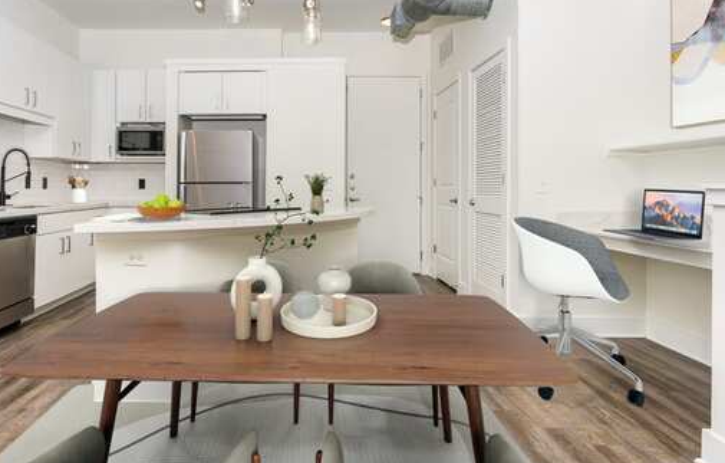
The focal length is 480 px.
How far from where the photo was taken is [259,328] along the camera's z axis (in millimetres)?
1214

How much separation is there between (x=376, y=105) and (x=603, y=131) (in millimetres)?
3022

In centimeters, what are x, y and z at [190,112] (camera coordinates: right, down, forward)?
(-184, -126, 500)

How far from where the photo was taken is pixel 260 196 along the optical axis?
4.92 meters

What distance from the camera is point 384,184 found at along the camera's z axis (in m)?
6.07

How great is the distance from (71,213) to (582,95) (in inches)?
177

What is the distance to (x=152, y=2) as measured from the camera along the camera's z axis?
4.82m

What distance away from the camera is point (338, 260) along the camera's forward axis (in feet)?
12.1

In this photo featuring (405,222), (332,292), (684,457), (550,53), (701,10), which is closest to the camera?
(332,292)

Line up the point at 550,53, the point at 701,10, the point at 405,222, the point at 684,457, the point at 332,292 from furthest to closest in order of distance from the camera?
the point at 405,222
the point at 550,53
the point at 701,10
the point at 684,457
the point at 332,292

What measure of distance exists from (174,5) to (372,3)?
207cm

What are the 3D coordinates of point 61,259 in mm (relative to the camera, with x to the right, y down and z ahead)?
(-2699, 249, 4173)

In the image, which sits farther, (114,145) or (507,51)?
(114,145)

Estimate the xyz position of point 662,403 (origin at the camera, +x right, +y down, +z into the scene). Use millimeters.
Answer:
(1524, 872, 2515)

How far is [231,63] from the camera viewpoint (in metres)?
4.96

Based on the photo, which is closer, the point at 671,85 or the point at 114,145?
the point at 671,85

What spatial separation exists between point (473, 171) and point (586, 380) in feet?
7.48

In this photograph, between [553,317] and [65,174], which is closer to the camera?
[553,317]

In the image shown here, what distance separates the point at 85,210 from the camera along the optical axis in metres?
4.70

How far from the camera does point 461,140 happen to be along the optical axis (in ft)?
16.0

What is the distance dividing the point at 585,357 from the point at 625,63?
6.97 feet

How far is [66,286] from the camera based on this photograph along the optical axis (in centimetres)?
430

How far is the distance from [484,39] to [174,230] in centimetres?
326
